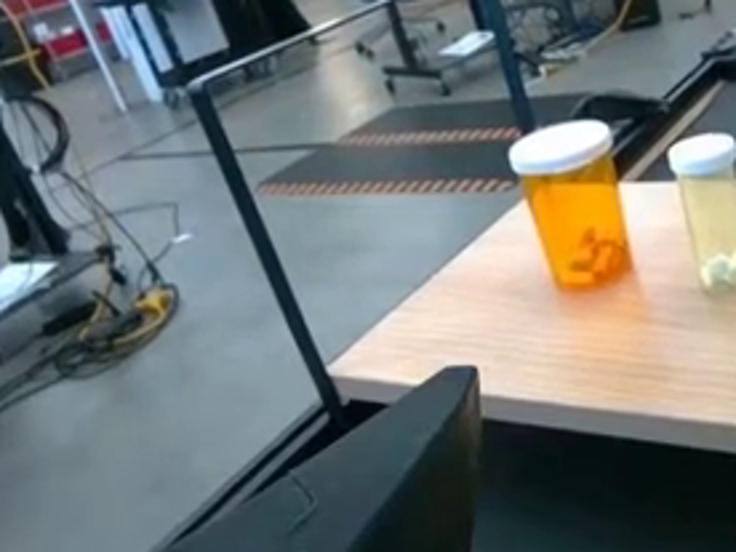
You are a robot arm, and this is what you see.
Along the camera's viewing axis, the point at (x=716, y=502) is 0.3 m out.
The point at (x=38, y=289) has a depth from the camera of 2.7 m.
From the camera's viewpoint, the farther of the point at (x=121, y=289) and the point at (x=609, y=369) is the point at (x=121, y=289).
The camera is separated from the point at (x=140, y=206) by 3.4 m.
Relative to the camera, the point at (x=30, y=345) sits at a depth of 2.6 m.
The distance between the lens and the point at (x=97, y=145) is 4.0 m.
